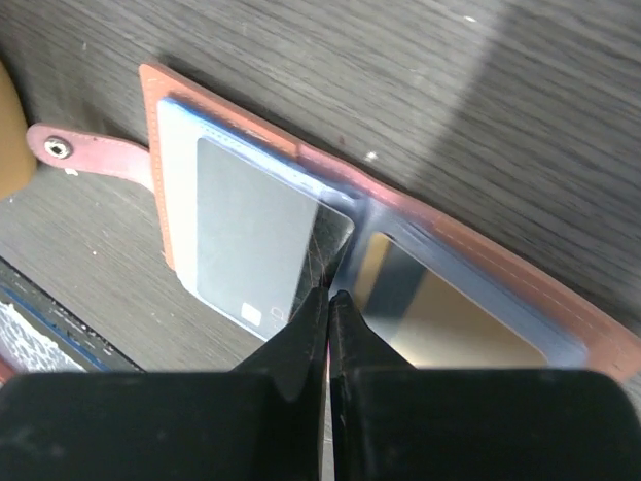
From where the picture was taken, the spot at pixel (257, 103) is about 0.129 m away.
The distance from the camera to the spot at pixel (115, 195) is 0.210 m.
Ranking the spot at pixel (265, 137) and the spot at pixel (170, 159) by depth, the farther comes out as the spot at pixel (170, 159).
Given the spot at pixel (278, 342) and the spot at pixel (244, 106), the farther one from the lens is the spot at pixel (244, 106).
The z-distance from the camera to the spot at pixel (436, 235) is 0.116 m.
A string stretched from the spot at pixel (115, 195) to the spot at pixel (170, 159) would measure 0.075 m.
